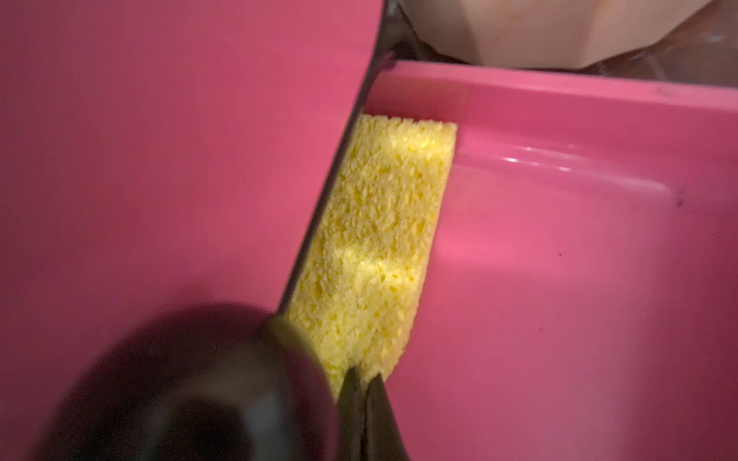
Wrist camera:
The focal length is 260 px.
Q: Please determine whether pixel column 501, row 207 is closer to the camera than pixel column 363, row 437. Reply YES or NO.
A: NO.
Q: How far into the scene is the pink drawer at column 558, row 240, counting from the camera? [meters]
A: 0.091m.
Q: Say the depth of the yellow sponge at column 375, row 240. [meters]
A: 0.094m.
Q: Let me know the depth of pixel column 602, row 365. [meters]
A: 0.083m.
Q: Find the distance between the yellow sponge at column 375, row 240 and the pink drawer at column 558, row 240. [meters]
A: 0.064m.
